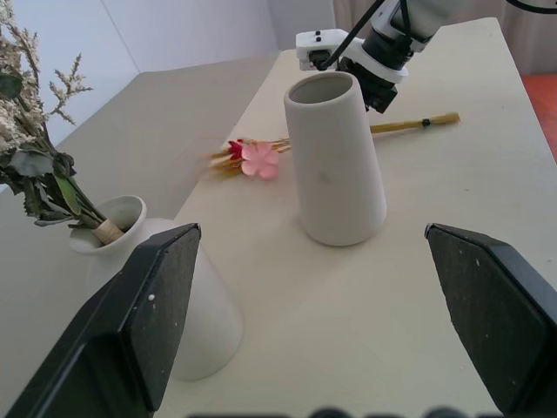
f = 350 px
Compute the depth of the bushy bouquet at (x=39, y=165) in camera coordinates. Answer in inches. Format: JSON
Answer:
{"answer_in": 6.1}
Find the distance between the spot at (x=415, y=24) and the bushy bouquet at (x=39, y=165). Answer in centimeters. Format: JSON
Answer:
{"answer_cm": 32.8}
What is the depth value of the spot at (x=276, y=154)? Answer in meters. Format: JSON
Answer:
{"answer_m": 0.453}
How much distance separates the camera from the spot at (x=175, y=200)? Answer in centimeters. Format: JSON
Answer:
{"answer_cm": 44.2}
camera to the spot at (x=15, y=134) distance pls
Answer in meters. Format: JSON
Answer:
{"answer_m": 0.151}
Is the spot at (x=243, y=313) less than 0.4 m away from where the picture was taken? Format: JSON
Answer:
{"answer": true}
